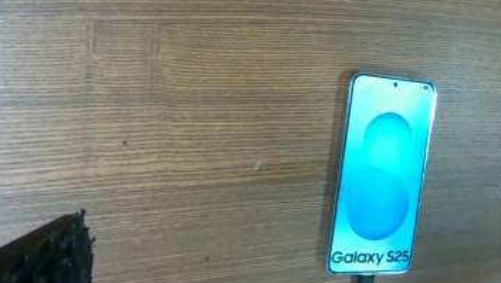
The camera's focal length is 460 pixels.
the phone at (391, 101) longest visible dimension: 14.6 centimeters.
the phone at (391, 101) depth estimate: 33.5 centimeters.
